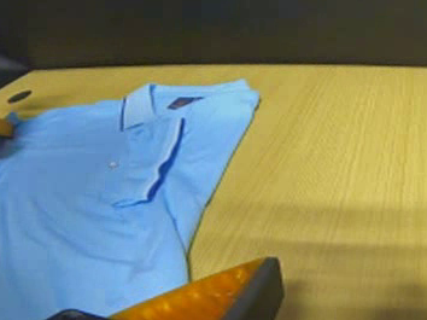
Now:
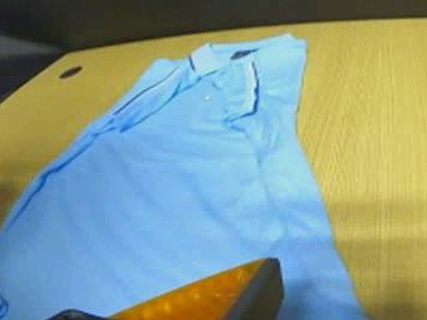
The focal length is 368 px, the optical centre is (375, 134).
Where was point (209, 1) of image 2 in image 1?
[165, 28]
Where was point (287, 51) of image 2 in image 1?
[234, 103]
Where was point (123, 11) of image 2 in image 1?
[83, 31]
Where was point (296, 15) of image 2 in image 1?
[265, 53]
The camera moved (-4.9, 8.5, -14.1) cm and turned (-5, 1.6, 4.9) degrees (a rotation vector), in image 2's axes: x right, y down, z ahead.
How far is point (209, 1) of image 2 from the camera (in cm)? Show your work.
Same point in image 1: (165, 28)
Lens distortion: too large to triangulate
Depth ≈ 60.2 cm
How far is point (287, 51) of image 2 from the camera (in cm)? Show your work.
Same point in image 1: (234, 103)
Lens distortion: too large to triangulate
Depth ≈ 54.7 cm
